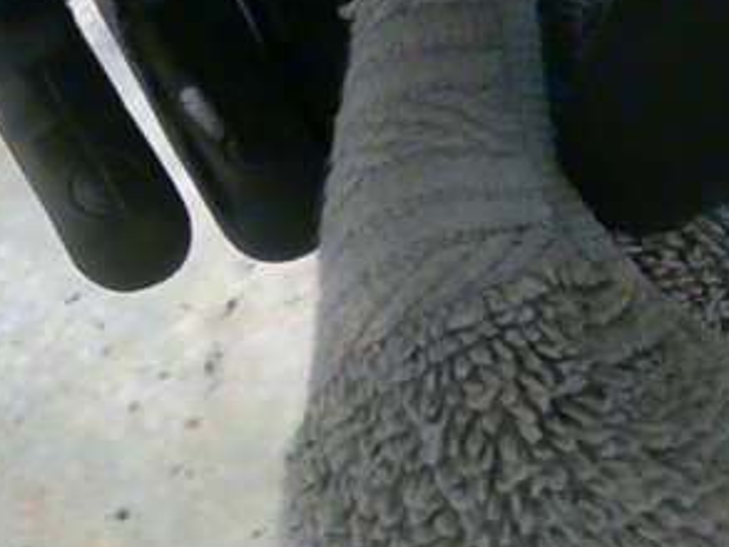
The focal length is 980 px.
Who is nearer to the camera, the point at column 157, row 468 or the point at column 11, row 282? Of the point at column 157, row 468 and the point at column 11, row 282, the one in front from the camera's view is the point at column 157, row 468.
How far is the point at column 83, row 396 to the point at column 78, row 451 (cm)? The point at column 83, row 396 and the point at column 78, row 451 are 3.6 cm apart.
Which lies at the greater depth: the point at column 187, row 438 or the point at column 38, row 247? Seen from the camera, of the point at column 187, row 438 and the point at column 38, row 247 the further one is the point at column 38, row 247.
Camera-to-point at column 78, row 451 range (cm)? Measured from the camera, the point at column 78, row 451 is 60.2 cm away.
